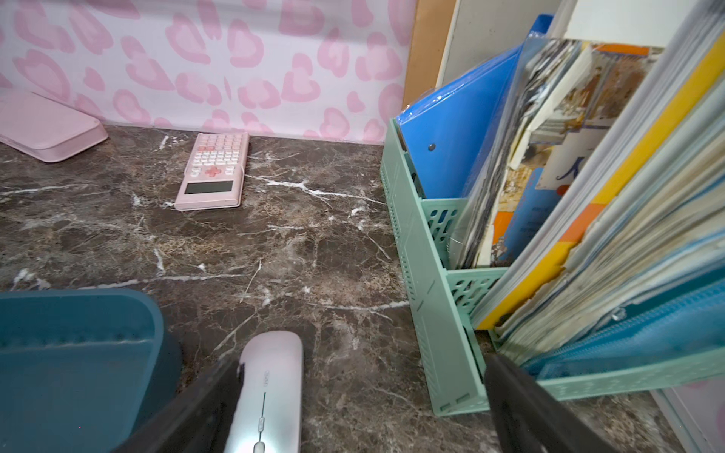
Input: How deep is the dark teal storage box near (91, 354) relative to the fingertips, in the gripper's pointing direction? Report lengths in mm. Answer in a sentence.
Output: The approach depth from the fingertips to the dark teal storage box near (91, 354) is about 94 mm.
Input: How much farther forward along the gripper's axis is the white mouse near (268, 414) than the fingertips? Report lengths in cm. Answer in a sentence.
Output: Depth-wise, along the approach, the white mouse near (268, 414) lies in front of the fingers by 5.5 cm.
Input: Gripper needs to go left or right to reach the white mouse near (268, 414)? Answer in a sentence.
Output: Measured against the claw, the white mouse near (268, 414) lies left.
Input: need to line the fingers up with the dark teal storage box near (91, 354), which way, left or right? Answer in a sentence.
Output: The dark teal storage box near (91, 354) lies to the gripper's left.
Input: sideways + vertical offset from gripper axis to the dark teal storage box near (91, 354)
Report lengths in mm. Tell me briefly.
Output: Move 246 mm to the left and 112 mm down.
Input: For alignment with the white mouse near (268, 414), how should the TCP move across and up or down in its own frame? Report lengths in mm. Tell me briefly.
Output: You'd move 73 mm to the left and 125 mm down.
